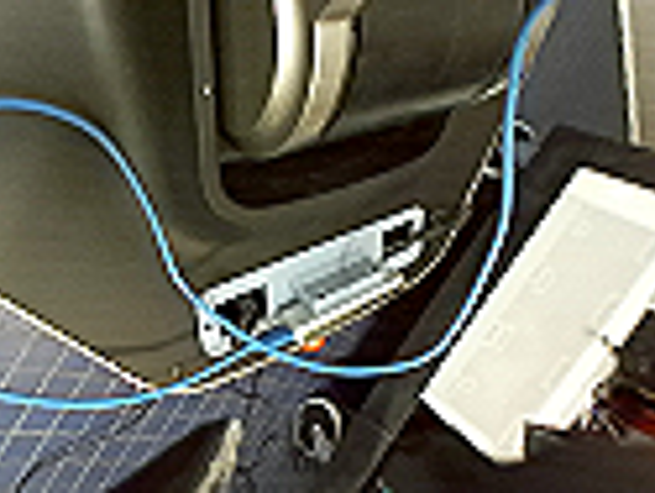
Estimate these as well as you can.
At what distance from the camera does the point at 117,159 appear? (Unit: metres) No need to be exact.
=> 0.23 m
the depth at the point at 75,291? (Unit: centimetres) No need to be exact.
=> 24 cm
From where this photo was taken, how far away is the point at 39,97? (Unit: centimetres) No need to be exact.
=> 20 cm
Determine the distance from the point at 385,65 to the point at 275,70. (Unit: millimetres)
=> 50 mm
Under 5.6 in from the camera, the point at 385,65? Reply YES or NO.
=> NO
